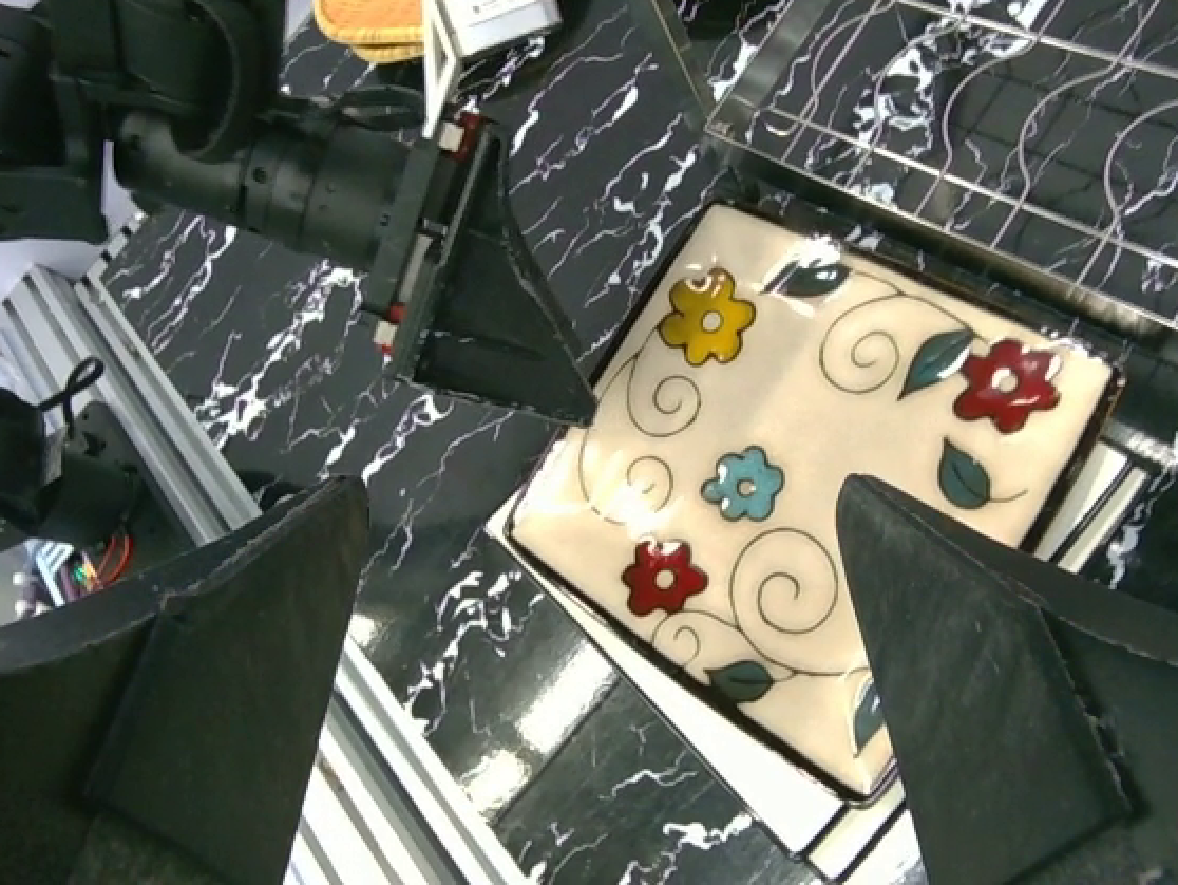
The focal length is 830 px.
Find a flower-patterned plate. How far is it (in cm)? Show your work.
Pixel: (786, 366)
Edge pixels: (682, 674), (922, 284)
Span in the image = sqrt((922 - 682)^2 + (674 - 284)^2) = 458 px
Real span ≈ 20.5 cm
Depth = focal length * real span / span in the image = 830 * 20.5 / 458 = 37.2 cm
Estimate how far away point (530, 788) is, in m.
0.416
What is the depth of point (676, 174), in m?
0.505
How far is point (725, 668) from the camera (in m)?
0.361
